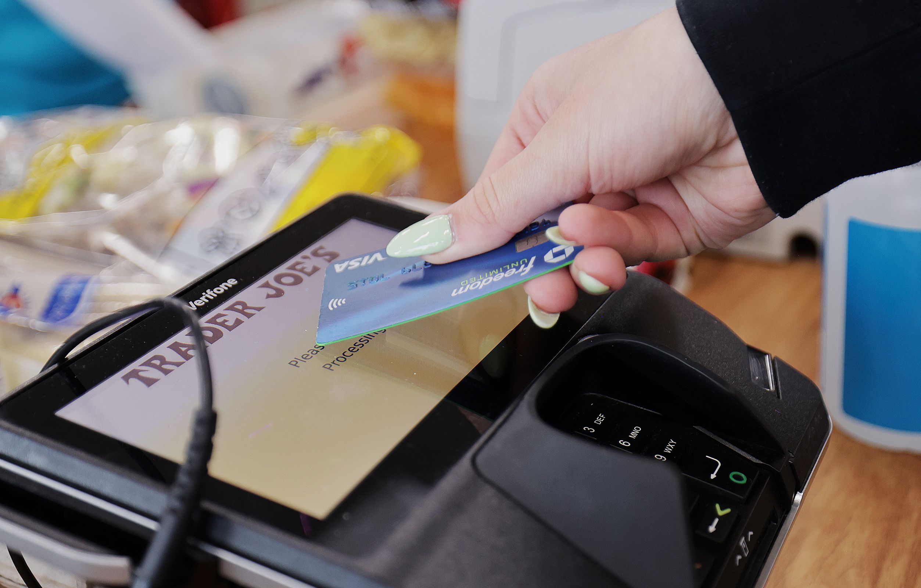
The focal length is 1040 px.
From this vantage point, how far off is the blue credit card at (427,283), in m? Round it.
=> It's 0.30 m away.
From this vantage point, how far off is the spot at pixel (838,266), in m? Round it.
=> It's 0.39 m away.
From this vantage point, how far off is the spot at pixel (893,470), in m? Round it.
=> It's 0.38 m away.
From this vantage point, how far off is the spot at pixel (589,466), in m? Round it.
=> It's 0.25 m away.
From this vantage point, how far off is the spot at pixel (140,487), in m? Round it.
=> It's 0.26 m away.
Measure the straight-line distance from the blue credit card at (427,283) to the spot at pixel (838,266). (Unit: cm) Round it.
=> 17 cm or so.
